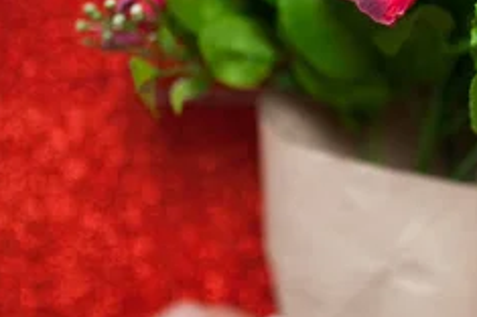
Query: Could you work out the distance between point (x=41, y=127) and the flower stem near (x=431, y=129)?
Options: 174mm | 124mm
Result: 174mm
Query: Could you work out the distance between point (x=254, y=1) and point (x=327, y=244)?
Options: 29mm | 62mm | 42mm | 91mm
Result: 91mm
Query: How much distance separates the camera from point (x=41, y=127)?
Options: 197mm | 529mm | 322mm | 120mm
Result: 529mm
